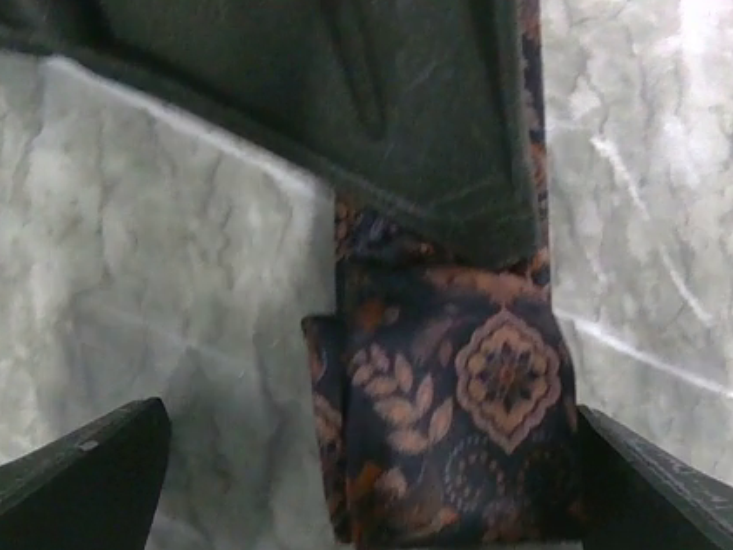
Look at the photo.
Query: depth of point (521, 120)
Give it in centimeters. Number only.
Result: 12.0
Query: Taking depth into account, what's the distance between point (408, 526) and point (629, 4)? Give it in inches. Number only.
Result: 5.0
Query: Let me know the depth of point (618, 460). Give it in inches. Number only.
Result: 4.5
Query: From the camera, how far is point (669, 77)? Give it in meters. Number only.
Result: 0.167
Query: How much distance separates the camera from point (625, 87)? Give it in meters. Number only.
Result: 0.167
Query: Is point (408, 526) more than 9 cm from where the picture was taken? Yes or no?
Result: Yes.
